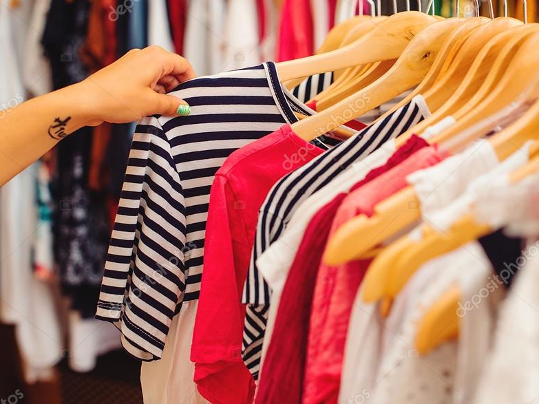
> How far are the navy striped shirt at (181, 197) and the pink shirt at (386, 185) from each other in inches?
9.6
